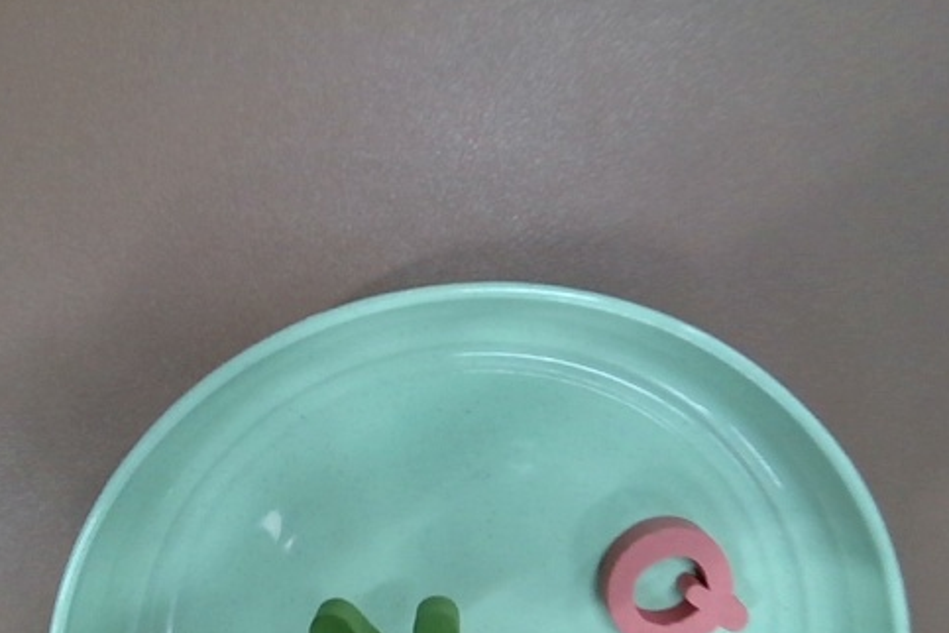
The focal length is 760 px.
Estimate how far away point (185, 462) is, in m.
0.17
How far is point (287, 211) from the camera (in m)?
0.17
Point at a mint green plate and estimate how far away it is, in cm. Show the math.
Position in the image: (460, 439)
Opposite edges: (94, 508), (904, 603)
Apparent span = √((904 - 94)² + (603 - 508)²) = 816 px
Real span ≈ 17.8 cm
Distance from the camera = focal length · real span / apparent span = 760 · 17.8 / 816 = 16.6 cm
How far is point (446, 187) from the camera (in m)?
0.17
